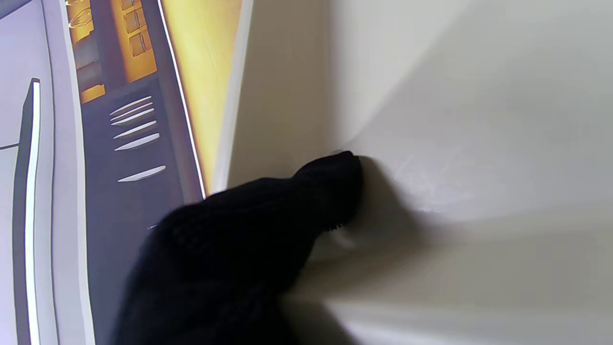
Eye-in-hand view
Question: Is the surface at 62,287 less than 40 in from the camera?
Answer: Yes

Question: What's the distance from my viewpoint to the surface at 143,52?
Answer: 18.7 in

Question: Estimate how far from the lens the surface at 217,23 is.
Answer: 16.7 in

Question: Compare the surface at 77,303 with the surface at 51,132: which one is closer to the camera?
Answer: The surface at 77,303

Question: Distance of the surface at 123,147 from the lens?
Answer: 17.8 in

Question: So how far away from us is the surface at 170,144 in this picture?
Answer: 17.1 in

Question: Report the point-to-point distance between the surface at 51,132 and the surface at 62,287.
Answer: 10.9 in

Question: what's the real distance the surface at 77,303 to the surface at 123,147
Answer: 10.1 in

